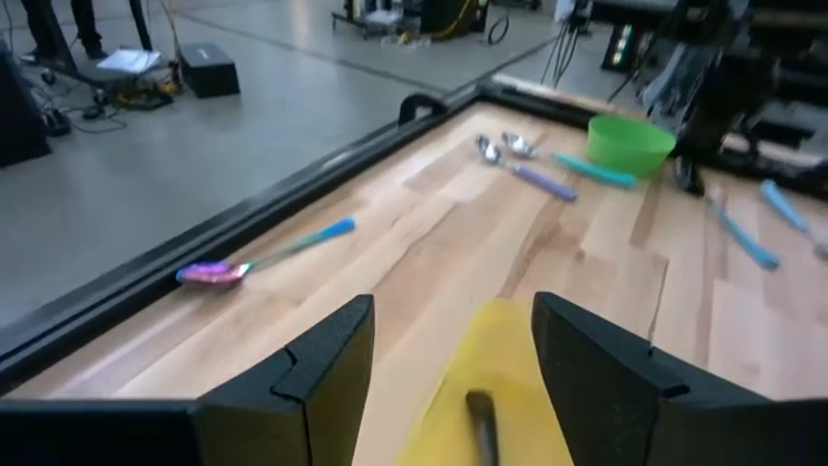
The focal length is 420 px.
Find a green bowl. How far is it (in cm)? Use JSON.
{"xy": [625, 155], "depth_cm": 56.6}
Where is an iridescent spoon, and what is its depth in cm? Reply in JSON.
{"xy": [220, 276], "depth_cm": 35.8}
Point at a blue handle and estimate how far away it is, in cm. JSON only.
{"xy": [611, 176], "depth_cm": 56.3}
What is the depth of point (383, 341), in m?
0.333
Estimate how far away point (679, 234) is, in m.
0.485
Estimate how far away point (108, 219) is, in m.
1.884
